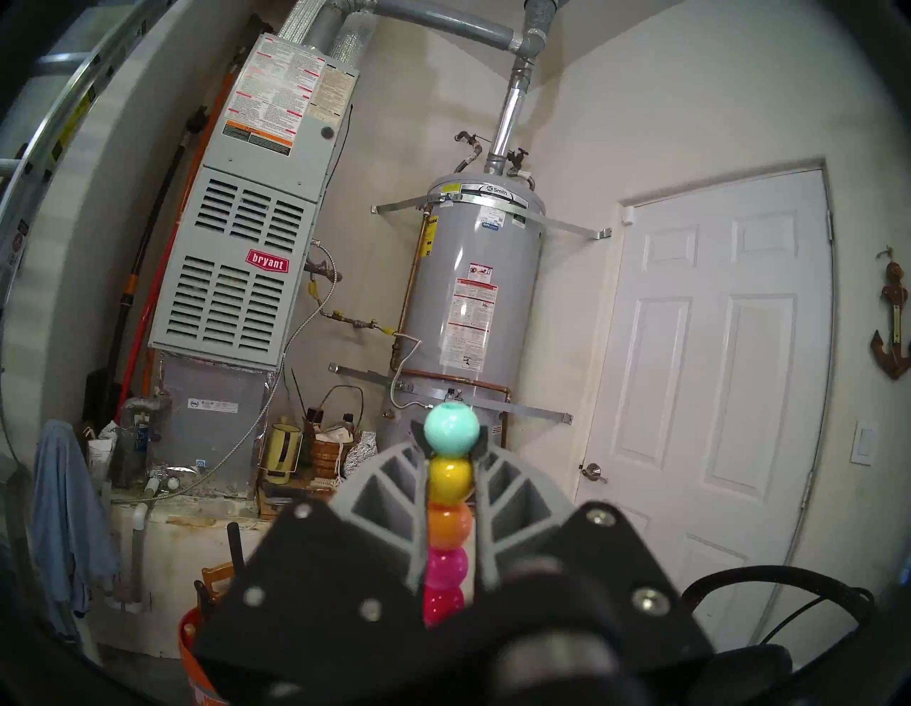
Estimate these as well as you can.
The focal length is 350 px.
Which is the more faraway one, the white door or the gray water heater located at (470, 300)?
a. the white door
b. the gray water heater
b. the gray water heater
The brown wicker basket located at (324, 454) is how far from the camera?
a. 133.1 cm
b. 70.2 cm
a. 133.1 cm
